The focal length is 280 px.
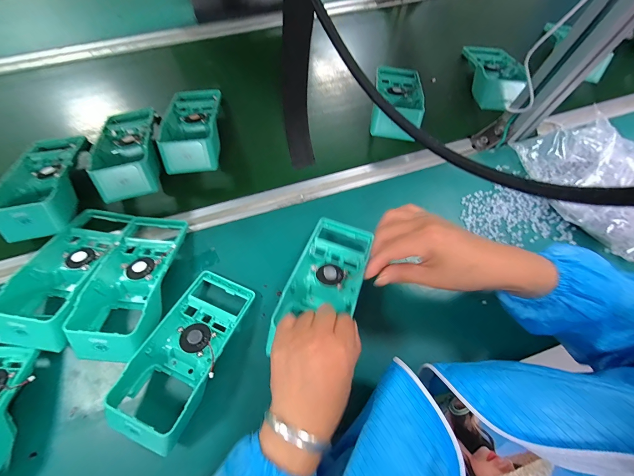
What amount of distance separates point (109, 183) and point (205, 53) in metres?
0.353

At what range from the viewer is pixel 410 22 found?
2.283 ft

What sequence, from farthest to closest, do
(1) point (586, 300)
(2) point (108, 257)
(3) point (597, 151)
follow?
(3) point (597, 151)
(2) point (108, 257)
(1) point (586, 300)

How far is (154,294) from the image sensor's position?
33.7cm

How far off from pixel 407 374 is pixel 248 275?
23.4 cm

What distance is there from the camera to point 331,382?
235 millimetres

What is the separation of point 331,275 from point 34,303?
37.1 centimetres

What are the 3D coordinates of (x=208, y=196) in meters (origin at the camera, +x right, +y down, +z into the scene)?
(-0.172, -0.066, 0.445)

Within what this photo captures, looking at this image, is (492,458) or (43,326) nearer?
(492,458)

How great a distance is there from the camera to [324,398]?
234 mm

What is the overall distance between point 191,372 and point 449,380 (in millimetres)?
282

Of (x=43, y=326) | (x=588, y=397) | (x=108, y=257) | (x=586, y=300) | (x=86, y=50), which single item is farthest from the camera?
(x=86, y=50)

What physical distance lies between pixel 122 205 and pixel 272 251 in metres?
0.249

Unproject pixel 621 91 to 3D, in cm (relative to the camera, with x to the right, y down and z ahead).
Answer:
(64.9, -31.2, 59.6)

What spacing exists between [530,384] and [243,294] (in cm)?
30.6

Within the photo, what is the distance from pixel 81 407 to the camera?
323 millimetres

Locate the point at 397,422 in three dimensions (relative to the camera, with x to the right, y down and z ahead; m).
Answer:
(0.063, 0.145, 0.220)

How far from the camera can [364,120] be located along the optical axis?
1.821ft

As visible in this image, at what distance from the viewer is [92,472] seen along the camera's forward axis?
31.5cm

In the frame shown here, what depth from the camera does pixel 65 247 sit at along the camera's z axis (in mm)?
381

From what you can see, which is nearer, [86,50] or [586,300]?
[586,300]

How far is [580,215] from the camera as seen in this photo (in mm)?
407
